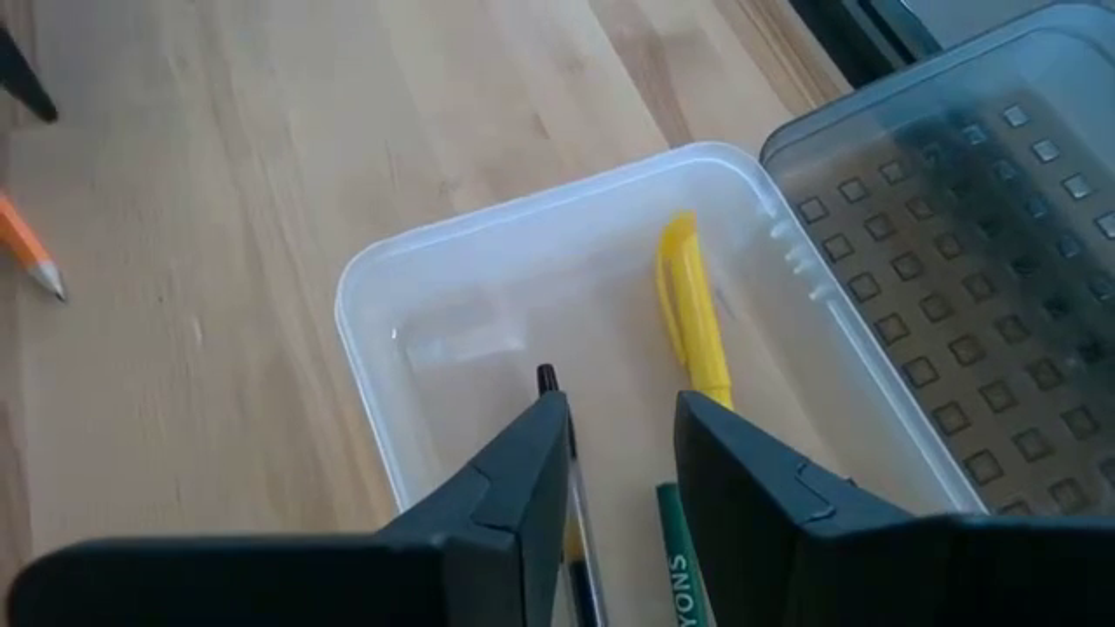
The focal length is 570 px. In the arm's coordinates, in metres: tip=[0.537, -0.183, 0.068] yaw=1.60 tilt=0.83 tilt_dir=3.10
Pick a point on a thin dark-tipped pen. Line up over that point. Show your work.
Thin dark-tipped pen: pixel (582, 530)
Where the gripper would land: (585, 477)
Offset right in the picture ≈ -0.001 m
Offset up in the picture ≈ -0.015 m
Picture right, in the arm's axes = (cos(yaw), sin(yaw)) = (cos(1.60), sin(1.60)) = (-0.029, 1.000)
Picture up, in the arm's axes = (-sin(yaw), cos(yaw)) = (-1.000, -0.029)
Move = offset right · picture right + offset up · picture up = -0.001 · (-0.029, 1.000) + (-0.015) · (-1.000, -0.029) = (0.015, -0.001) m
Goal = tip + move = (0.537, -0.183) + (0.015, -0.001) = (0.552, -0.184) m
Distance to move = √(0.015² + (-0.001)²) = 0.015 m
Lined up before the move (within 0.02 m)? 0.015 < 0.02, so yes
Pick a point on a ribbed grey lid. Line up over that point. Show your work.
Ribbed grey lid: pixel (976, 227)
Where the gripper would land: (585, 477)
Offset right in the picture ≈ 0.140 m
Offset up in the picture ≈ 0.087 m
Picture right, in the arm's axes = (cos(yaw), sin(yaw)) = (cos(1.60), sin(1.60)) = (-0.029, 1.000)
Picture up, in the arm's axes = (-sin(yaw), cos(yaw)) = (-1.000, -0.029)
Move = offset right · picture right + offset up · picture up = 0.140 · (-0.029, 1.000) + 0.087 · (-1.000, -0.029) = (-0.091, 0.137) m
Goal = tip + move = (0.537, -0.183) + (-0.091, 0.137) = (0.446, -0.046) m
Distance to move = √((-0.091)² + 0.137²) = 0.164 m
Lined up before the move (within 0.02 m)? 0.164 ≥ 0.02, so no
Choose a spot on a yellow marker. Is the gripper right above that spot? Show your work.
Yellow marker: pixel (694, 317)
Where the gripper would land: (585, 477)
Offset right in the picture ≈ 0.034 m
Offset up in the picture ≈ 0.049 m
Picture right, in the arm's axes = (cos(yaw), sin(yaw)) = (cos(1.60), sin(1.60)) = (-0.029, 1.000)
Picture up, in the arm's axes = (-sin(yaw), cos(yaw)) = (-1.000, -0.029)
Move = offset right · picture right + offset up · picture up = 0.034 · (-0.029, 1.000) + 0.049 · (-1.000, -0.029) = (-0.050, 0.033) m
Goal = tip + move = (0.537, -0.183) + (-0.050, 0.033) = (0.487, -0.150) m
Distance to move = √((-0.050)² + 0.033²) = 0.060 m
Lined up (within 0.02 m)? 0.060 ≥ 0.02, so no
